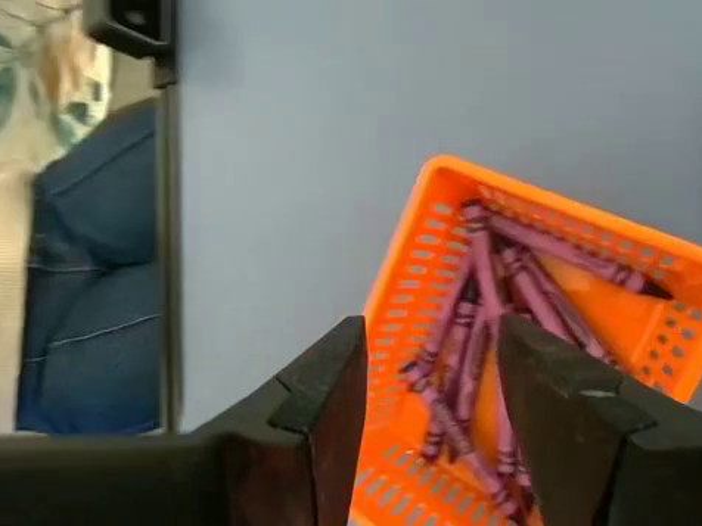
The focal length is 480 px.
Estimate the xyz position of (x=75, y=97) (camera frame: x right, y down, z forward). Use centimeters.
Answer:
(-98.3, -59.3, 178.5)

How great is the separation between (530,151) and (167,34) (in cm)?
26.1

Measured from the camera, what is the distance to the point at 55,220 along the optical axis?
59.0 centimetres

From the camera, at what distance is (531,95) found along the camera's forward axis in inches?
8.67

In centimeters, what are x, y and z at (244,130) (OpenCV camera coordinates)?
(-6.8, -8.6, 31.5)

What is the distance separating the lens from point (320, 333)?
0.28 meters

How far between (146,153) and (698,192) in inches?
20.58

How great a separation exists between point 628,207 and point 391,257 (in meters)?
0.10

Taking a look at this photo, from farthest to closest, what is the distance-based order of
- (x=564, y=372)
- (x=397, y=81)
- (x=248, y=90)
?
(x=248, y=90) → (x=397, y=81) → (x=564, y=372)

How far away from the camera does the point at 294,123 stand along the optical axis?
29.4 centimetres

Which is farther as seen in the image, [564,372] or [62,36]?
[62,36]

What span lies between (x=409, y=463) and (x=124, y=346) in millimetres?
410

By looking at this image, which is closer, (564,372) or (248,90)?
(564,372)

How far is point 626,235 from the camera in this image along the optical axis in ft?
0.49

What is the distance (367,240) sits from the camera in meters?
0.27

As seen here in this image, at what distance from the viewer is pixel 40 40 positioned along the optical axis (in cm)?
167.7

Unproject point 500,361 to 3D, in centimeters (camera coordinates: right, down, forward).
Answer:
(3.2, 2.1, 10.1)

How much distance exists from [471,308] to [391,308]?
44 millimetres

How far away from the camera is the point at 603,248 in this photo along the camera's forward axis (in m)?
0.18

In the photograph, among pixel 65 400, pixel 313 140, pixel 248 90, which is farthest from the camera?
pixel 65 400

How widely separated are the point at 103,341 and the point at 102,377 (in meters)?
0.04

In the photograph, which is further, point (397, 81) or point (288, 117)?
point (288, 117)

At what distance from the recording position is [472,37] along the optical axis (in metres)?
0.24
